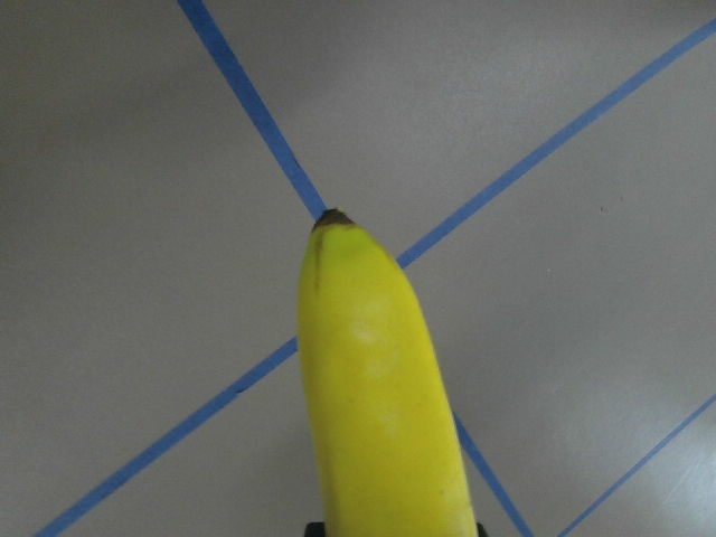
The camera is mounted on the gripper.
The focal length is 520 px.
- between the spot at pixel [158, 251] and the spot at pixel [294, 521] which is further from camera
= spot at pixel [294, 521]
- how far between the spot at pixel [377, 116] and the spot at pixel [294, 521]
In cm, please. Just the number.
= 29.0
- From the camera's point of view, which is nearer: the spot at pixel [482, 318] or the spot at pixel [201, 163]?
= spot at pixel [201, 163]
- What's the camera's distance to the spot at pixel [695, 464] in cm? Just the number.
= 61.1
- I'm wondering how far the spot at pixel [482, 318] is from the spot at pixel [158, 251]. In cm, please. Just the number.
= 23.2
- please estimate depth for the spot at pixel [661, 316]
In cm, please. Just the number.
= 47.6
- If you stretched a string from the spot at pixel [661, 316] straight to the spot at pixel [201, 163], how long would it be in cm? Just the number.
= 42.7
